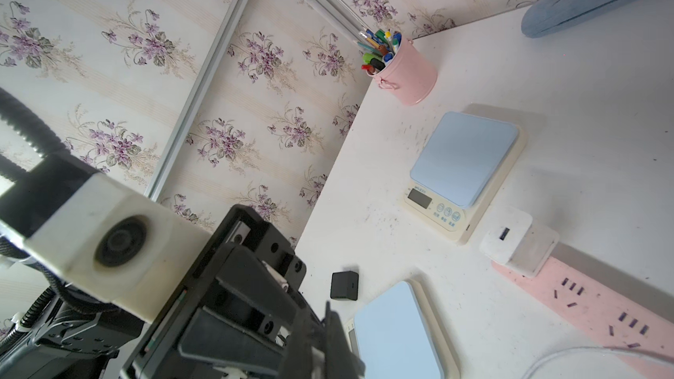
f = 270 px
Q1. If this photo were printed as a transparency, would the pink power strip appear on the right or left when viewed face-down?
A1. left

Q2. If you index the photo as a matrix with rows counted from the top, does the pink power strip sit in a later row than the white adapter?
A2. yes

Q3. To push the white adapter off the farther of the photo's left and right edges, which side of it do I poke, left or right?
A3. right

Q4. If the photo were rotated 90 degrees clockwise, which would be further right: the white adapter or the pink power strip?
A4. the white adapter

